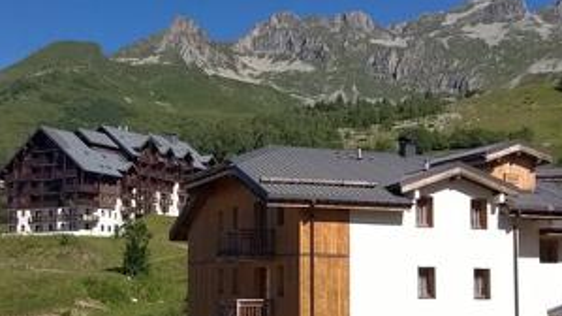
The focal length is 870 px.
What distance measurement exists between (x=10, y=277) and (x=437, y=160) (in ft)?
151

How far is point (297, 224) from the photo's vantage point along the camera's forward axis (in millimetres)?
25915

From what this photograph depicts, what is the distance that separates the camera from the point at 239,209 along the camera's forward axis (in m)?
30.3

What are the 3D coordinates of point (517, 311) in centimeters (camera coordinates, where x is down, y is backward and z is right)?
(517, -2978, 793)

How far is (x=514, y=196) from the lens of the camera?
1168 inches

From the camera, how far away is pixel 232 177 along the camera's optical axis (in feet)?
100

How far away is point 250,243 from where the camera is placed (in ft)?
93.4

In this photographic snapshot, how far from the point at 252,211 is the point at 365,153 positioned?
17.0ft

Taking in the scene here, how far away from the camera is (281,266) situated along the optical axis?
27.1m

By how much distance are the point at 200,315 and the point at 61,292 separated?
1316 inches

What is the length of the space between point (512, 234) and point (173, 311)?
31.6m

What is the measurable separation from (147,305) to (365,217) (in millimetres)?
40752

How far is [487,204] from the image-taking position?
29459 mm

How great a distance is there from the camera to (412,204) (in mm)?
27460

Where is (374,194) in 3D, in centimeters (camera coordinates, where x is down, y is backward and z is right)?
(114, -2696, 285)

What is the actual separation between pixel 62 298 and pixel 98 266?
1218 cm

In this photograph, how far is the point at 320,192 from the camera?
26097mm

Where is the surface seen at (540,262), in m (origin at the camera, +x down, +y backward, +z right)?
(3.64, -30.82, 8.93)
